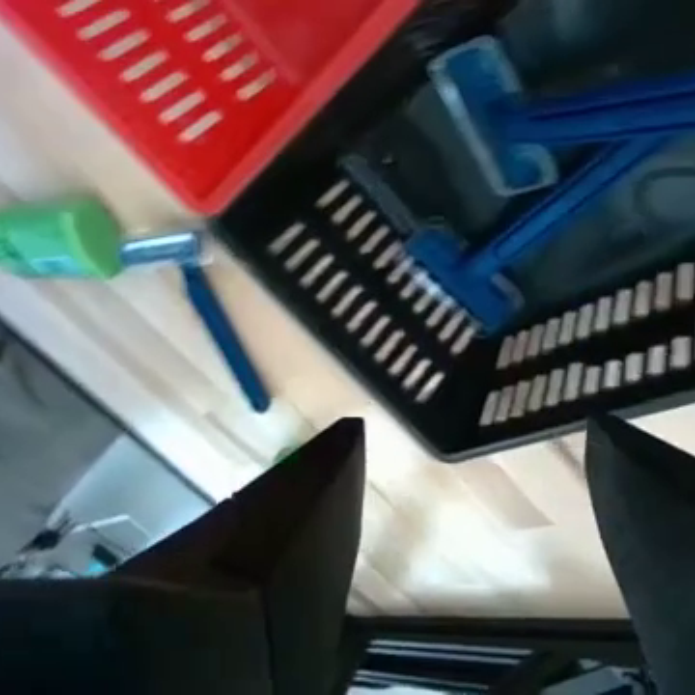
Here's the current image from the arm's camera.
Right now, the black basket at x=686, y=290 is 9.1 cm from the gripper tips.
